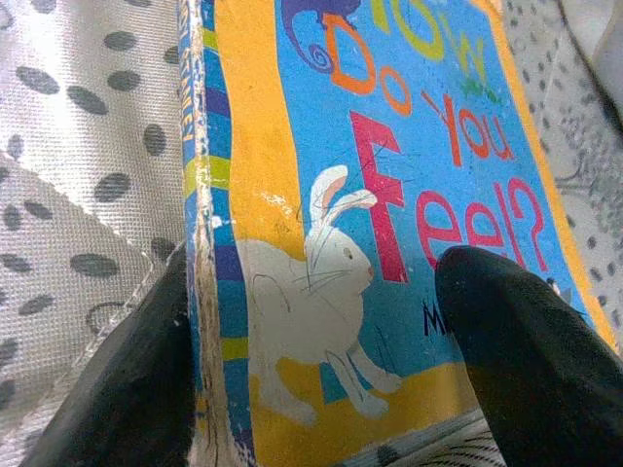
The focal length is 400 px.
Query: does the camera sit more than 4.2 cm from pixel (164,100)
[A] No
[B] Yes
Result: B
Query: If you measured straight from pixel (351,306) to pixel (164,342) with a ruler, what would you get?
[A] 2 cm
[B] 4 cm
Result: B
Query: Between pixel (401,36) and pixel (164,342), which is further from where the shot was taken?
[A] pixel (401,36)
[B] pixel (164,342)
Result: A
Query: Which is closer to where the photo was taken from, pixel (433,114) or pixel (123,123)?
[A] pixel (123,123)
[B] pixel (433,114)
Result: A
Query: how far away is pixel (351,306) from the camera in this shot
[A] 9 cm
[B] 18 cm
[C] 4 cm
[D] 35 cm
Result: A
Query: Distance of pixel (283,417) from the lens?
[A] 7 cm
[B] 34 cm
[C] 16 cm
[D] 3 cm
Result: A
